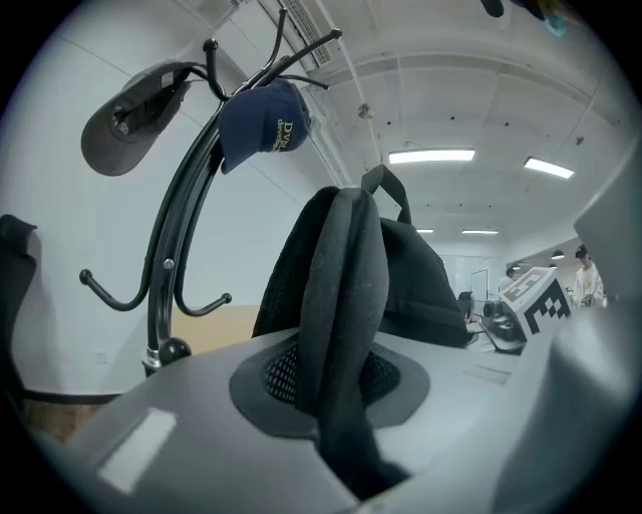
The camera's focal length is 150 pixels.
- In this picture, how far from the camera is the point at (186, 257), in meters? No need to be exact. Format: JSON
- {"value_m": 0.16}
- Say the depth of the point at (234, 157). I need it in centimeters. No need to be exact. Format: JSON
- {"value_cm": 18}
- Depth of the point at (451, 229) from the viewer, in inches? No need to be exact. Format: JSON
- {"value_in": 180}
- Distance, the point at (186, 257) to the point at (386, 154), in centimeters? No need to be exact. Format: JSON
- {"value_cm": 336}
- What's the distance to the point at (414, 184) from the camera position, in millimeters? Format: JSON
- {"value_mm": 3202}
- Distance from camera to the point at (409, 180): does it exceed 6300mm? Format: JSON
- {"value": false}
